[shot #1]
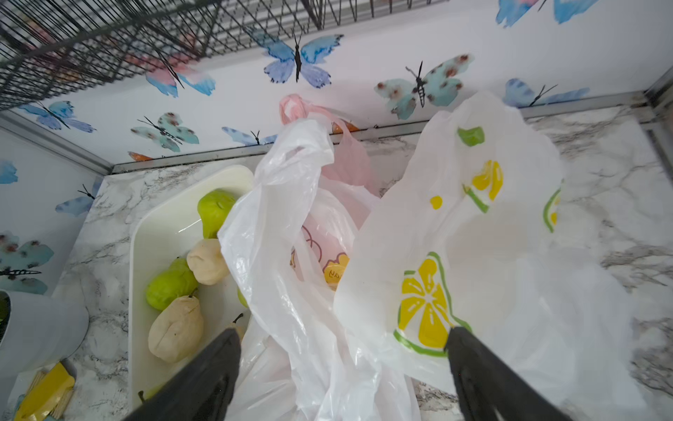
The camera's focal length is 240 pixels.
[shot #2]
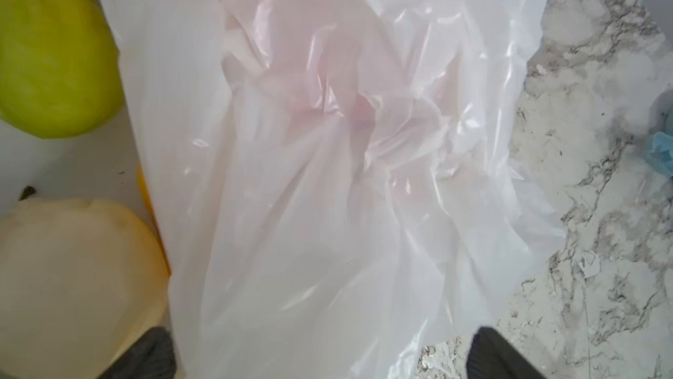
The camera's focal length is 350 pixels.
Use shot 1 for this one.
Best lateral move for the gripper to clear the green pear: right.
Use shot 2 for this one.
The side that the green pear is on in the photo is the left.
